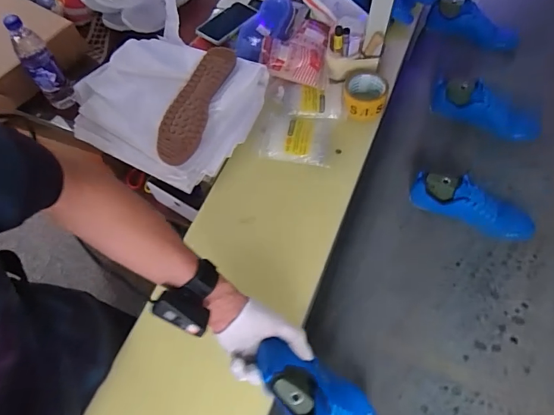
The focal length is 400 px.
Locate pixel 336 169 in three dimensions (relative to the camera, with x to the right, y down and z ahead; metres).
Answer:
(0.119, -0.079, 0.824)

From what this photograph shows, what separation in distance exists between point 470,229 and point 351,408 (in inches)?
17.93

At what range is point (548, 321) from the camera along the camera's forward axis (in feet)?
2.491

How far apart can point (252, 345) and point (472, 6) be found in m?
0.995

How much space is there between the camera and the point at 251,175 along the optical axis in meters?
0.814

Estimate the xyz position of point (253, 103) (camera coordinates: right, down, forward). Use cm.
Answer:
(-5.4, -23.0, 87.3)

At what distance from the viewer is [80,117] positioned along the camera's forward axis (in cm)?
88.0

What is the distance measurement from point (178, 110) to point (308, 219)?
36.1cm

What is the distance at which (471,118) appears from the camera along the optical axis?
907mm

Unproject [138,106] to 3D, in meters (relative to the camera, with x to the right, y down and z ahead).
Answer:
(-0.309, -0.225, 0.869)

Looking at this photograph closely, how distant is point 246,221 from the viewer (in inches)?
30.07

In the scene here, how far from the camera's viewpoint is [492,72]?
40.01 inches

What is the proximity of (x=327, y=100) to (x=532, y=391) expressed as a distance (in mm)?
654

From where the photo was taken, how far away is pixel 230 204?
776 millimetres

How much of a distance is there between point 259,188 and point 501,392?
21.35 inches

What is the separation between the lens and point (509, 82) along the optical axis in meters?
1.000

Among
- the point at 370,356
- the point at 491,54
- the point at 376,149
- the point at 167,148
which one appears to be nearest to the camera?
the point at 370,356

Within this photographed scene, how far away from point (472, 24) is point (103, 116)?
3.071 feet

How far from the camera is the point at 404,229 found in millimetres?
854

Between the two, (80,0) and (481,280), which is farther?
(80,0)

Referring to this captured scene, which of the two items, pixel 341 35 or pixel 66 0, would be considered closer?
pixel 341 35

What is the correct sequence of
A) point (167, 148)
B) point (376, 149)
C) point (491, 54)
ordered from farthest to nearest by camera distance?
point (491, 54) → point (376, 149) → point (167, 148)

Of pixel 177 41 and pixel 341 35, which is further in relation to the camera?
pixel 177 41
